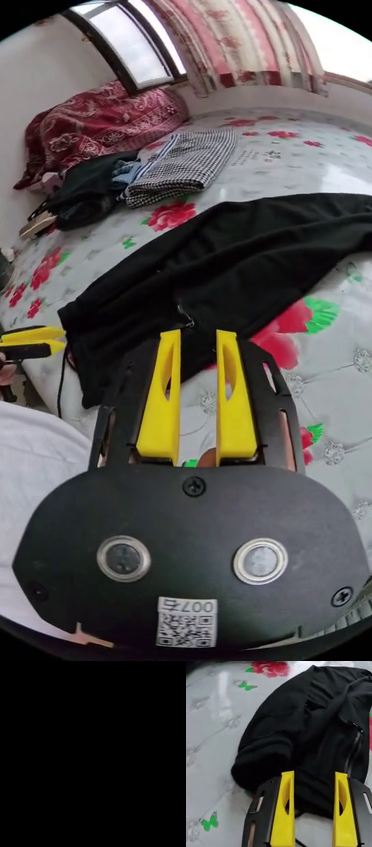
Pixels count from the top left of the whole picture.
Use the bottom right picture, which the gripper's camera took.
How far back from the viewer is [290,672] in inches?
14.95

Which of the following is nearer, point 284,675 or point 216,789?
point 216,789

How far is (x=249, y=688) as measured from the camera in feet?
1.04

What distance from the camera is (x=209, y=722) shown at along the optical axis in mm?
261

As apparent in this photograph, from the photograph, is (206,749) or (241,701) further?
(241,701)

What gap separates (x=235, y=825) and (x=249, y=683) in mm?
342

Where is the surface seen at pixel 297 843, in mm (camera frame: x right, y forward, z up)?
(23, 178, -153)

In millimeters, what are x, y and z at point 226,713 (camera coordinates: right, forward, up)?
(-124, 275, 93)

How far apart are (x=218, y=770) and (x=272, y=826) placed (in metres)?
0.19

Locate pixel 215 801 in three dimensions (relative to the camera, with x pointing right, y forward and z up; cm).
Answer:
(-11.6, 19.9, -7.7)

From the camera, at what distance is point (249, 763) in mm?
195

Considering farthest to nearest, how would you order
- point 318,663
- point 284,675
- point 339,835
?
point 318,663, point 284,675, point 339,835

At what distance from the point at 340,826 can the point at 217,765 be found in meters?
0.23

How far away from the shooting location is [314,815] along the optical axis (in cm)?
20.4

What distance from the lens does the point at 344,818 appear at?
0.06 m

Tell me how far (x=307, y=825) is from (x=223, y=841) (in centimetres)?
15.2

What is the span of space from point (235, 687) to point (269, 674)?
11.5 centimetres

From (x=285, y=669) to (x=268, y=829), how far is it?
461 mm

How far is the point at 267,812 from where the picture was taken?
7.9 centimetres

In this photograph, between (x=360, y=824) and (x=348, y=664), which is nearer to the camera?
(x=360, y=824)

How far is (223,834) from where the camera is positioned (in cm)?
17.5

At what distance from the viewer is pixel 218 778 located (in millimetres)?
216

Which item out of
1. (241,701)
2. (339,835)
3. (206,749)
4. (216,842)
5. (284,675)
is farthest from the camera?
(284,675)
